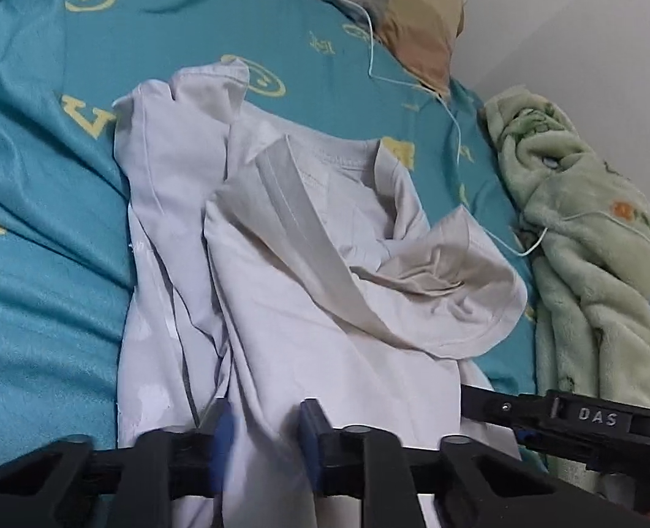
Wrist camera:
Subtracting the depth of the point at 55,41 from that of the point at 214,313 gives -5.4 cm.
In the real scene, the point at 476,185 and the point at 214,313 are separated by 64.1 cm, point to point.
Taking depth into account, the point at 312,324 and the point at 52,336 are 11.5 cm apart.
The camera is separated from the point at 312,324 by 19.3 cm.
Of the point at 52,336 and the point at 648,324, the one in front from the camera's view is the point at 52,336.
